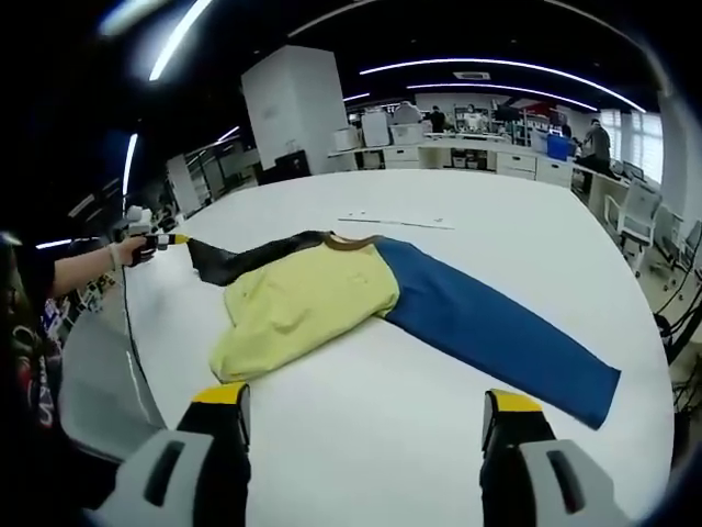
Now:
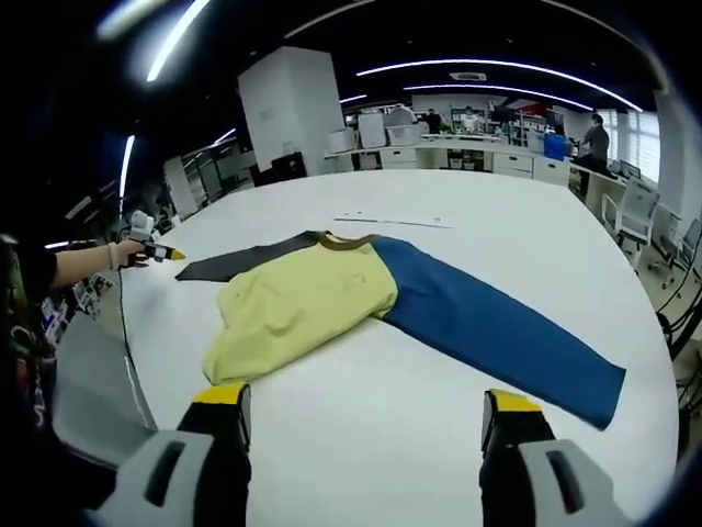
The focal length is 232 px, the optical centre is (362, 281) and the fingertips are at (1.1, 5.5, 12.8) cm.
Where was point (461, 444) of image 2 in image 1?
[460, 444]
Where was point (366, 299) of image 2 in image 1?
[369, 298]
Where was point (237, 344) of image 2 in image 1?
[244, 341]
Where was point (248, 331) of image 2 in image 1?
[255, 328]
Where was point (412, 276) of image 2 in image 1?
[414, 276]
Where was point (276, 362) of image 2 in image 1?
[281, 360]
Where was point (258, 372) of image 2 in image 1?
[263, 369]
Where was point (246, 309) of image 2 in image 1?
[252, 307]
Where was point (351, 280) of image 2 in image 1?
[354, 280]
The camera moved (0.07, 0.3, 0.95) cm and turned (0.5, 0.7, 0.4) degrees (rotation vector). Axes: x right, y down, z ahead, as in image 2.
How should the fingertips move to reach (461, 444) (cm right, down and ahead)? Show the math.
Match in image 1: (460, 444)
Lens distortion: too large to triangulate
Depth ~ 14.1 cm
Right of the camera ~ 8.0 cm
Down from the camera ~ 13.1 cm
Offset = (right, down, depth) - fingertips = (8.0, 13.1, 14.1) - (1.1, 5.5, 12.8) = (6.9, 7.6, 1.3) cm
If I closed now, would that point be between the fingertips? no
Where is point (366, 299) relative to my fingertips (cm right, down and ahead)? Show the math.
Match in image 1: (369, 298)
Lens distortion: small
Corrected for the turn = (369, 298) rotated by (-0.5, -0.7, -0.4) degrees = (366, 300)
Shift in y = 300 - 299 = 1 px, too small to triangulate
Depth ~ 28.5 cm
Right of the camera = (x - centre x) * depth / focal length = (366 - 362) * 28.5 / 232 = 0.5 cm
Down from the camera = (y - centre y) * depth / focal length = (299 - 281) * 28.5 / 232 = 2.2 cm
Offset = (right, down, depth) - fingertips = (0.5, 2.2, 28.5) - (1.1, 5.5, 12.8) = (-0.6, -3.3, 15.7) cm
If I closed now, would that point be between the fingertips? no
